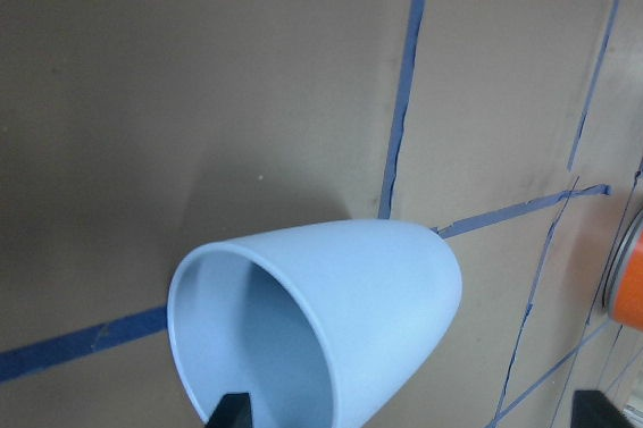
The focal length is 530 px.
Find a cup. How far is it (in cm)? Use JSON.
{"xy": [314, 318], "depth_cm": 14.8}
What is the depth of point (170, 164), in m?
0.17
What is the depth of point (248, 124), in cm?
18.7
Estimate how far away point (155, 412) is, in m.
0.20
